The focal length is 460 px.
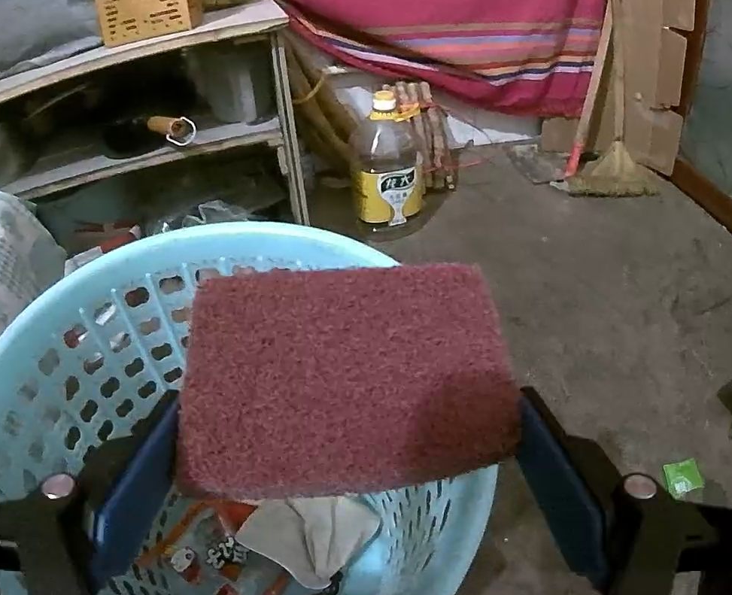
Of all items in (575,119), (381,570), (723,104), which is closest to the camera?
(381,570)

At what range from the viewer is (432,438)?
0.339ft

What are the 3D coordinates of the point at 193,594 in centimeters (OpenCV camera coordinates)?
(-12.2, 22.0, 27.1)

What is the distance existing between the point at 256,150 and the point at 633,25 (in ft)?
3.871

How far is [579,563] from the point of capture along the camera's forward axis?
2.71 inches

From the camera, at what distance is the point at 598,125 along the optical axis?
121.3 cm

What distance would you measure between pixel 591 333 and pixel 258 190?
2.512 feet

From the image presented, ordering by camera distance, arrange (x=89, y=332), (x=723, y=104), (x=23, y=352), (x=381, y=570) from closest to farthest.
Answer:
(x=23, y=352) → (x=89, y=332) → (x=381, y=570) → (x=723, y=104)

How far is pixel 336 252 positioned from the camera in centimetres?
24.9

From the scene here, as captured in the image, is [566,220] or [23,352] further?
[566,220]

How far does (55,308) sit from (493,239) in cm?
99.5

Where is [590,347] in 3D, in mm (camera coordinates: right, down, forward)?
(438, 104, 830)

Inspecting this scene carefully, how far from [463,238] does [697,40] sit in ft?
3.119

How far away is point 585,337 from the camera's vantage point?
0.852 meters

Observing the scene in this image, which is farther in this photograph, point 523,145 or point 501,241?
point 523,145

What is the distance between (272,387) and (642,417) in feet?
2.680

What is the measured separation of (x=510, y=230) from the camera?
110.2 cm

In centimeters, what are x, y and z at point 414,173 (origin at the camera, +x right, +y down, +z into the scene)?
(10.8, -27.4, 99.8)

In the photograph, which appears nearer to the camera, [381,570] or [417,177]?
[381,570]

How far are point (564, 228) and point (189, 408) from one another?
1161mm

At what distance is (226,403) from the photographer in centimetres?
10.3

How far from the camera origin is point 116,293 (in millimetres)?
248

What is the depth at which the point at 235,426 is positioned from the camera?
10.0 cm
